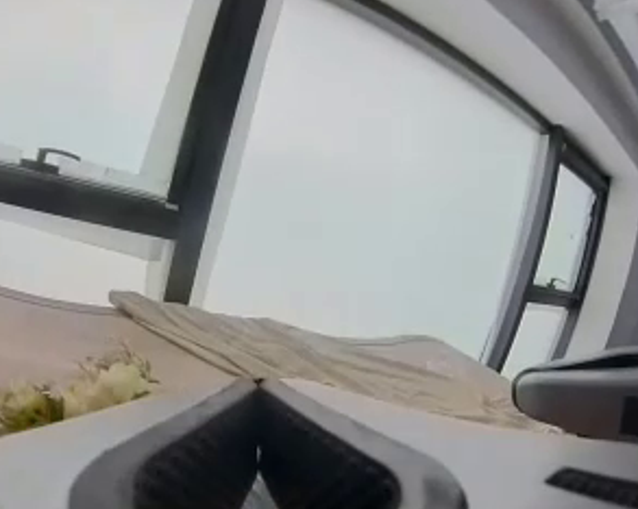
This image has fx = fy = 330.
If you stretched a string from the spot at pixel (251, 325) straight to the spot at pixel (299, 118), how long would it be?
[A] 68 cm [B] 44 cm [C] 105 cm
A
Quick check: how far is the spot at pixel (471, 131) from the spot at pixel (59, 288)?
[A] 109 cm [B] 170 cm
B
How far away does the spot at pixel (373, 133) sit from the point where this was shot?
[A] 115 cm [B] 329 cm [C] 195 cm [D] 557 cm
A
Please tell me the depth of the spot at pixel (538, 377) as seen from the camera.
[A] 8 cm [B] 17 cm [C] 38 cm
B
